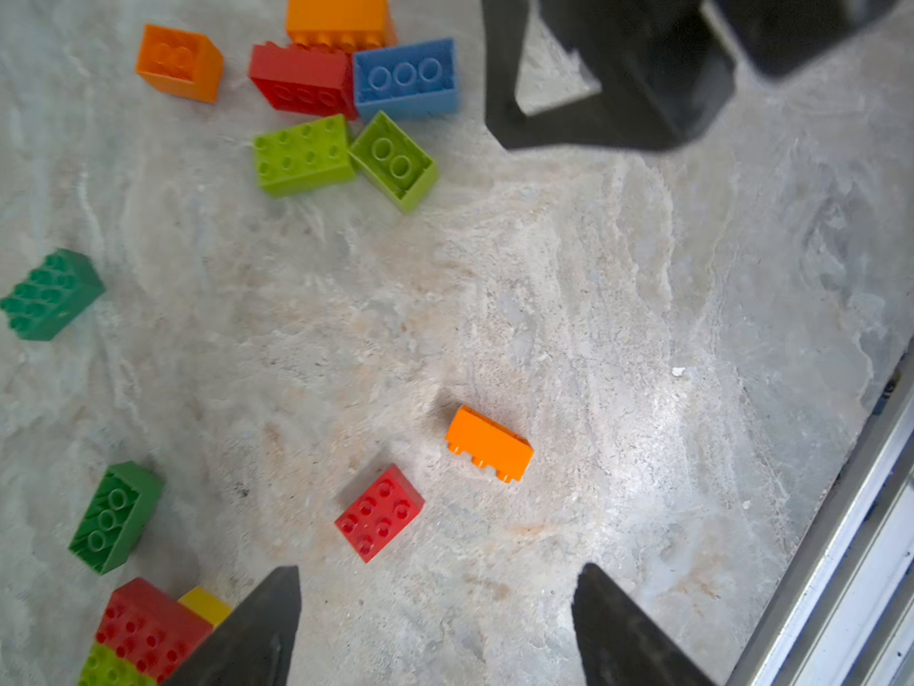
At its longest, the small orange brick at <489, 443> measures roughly 2 in.
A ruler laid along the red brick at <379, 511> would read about 2 in.
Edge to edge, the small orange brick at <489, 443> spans 1 in.
